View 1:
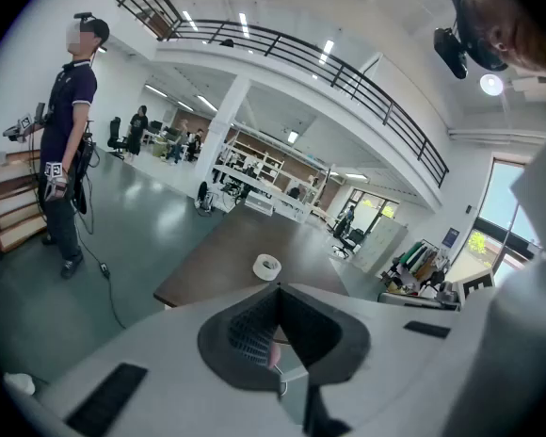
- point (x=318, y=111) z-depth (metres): 2.1
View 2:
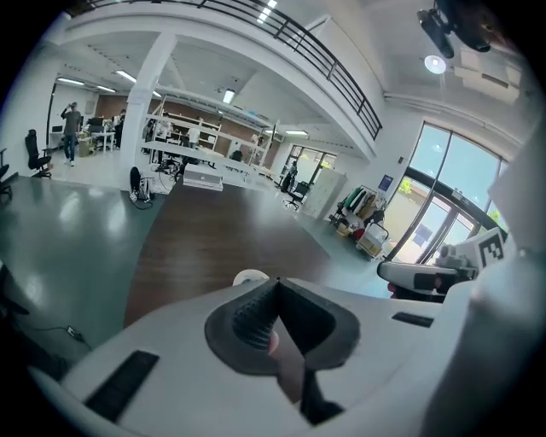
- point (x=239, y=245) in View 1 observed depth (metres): 0.7
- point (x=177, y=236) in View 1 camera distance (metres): 1.7
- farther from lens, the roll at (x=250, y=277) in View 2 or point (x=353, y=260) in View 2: point (x=353, y=260) in View 2
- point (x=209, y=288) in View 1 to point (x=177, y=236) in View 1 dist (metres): 1.7
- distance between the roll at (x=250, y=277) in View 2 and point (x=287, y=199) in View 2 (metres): 5.1
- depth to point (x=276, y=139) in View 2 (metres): 6.2
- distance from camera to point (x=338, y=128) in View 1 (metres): 2.4
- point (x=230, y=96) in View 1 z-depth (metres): 2.0
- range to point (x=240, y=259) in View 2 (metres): 0.4
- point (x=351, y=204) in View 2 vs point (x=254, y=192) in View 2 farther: point (x=351, y=204) in View 2
